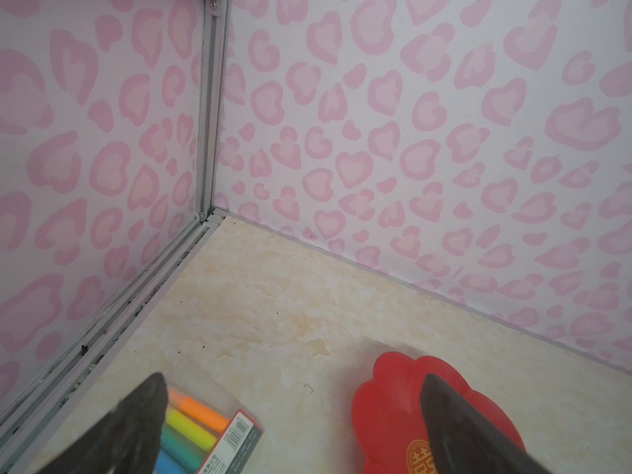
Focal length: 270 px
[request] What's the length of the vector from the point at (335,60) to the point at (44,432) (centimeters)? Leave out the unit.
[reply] 60.2
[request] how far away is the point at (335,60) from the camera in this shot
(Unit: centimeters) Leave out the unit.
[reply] 45.2
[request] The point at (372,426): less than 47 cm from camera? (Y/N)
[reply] Y
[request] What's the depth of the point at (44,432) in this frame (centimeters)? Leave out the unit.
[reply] 25.3
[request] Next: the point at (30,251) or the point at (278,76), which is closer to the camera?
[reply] point at (30,251)
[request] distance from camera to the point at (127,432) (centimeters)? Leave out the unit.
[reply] 6.8
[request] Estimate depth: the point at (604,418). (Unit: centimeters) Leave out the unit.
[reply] 53.7
